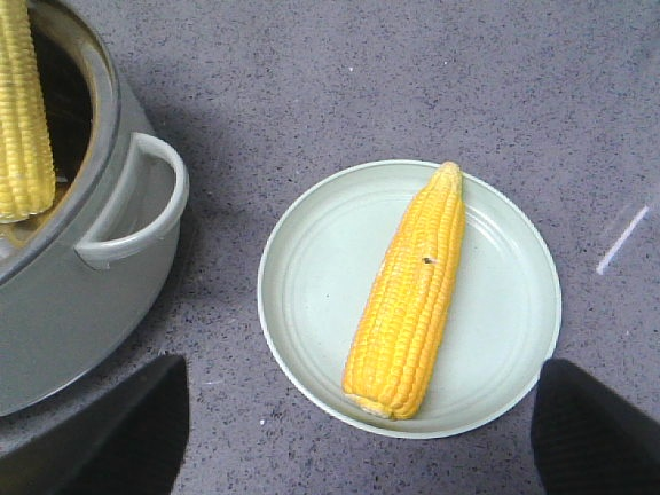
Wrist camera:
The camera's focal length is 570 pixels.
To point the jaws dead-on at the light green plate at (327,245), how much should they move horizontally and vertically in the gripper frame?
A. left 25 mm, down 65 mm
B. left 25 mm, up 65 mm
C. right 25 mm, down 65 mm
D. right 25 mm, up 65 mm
A
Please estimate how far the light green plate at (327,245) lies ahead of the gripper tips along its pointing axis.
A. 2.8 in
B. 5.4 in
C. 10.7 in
C
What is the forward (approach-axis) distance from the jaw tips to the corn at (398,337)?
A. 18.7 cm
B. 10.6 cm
A
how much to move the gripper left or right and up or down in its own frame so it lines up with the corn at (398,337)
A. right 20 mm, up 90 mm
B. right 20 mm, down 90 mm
B
